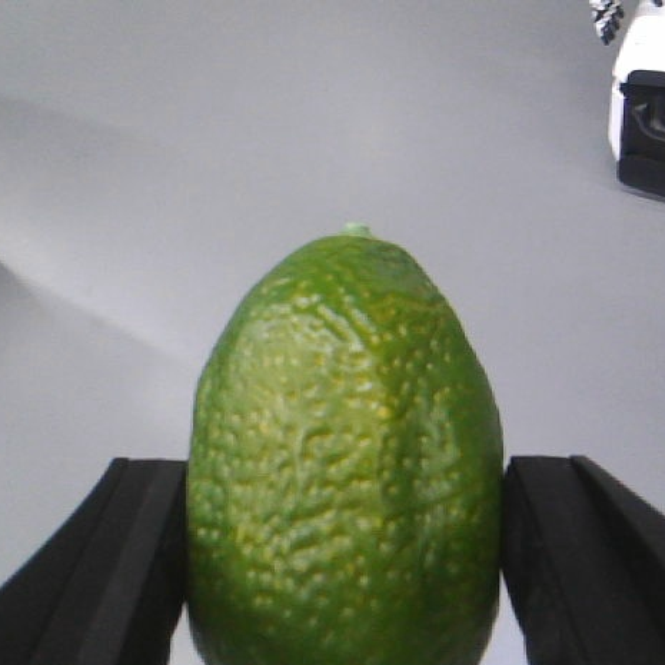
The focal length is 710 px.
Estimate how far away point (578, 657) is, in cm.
8.7
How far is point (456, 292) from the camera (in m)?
1.384
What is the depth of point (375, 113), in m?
1.794
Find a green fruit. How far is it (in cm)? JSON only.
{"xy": [343, 478], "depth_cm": 10.6}
